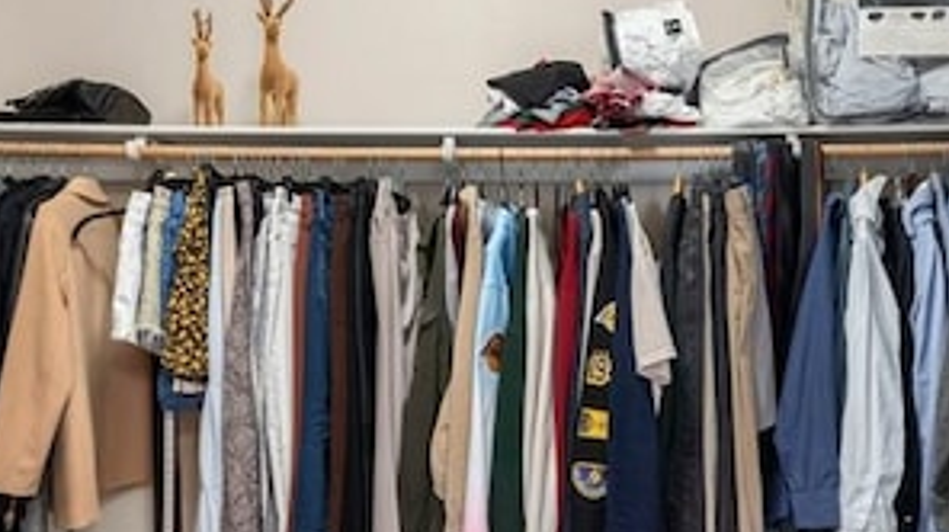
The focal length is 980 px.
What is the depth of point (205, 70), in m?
2.491
